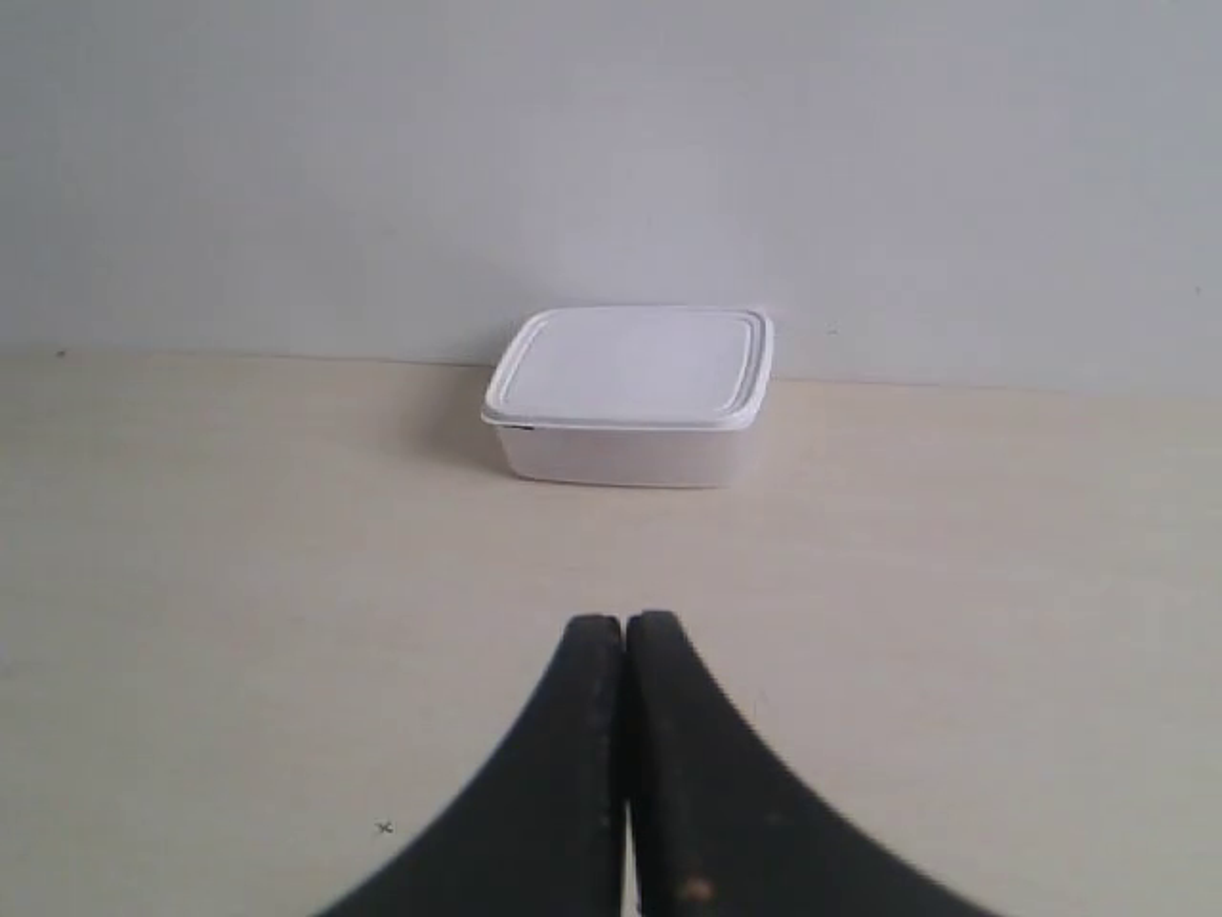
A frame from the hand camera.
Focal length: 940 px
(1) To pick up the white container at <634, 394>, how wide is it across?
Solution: 19.4 centimetres
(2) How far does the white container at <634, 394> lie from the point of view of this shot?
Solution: 63.1 centimetres
